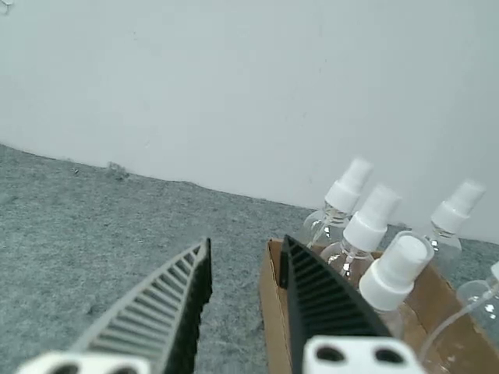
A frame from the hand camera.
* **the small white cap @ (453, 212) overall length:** 42 mm
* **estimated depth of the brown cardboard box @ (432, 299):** 301 mm
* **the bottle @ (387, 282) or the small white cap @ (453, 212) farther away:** the small white cap
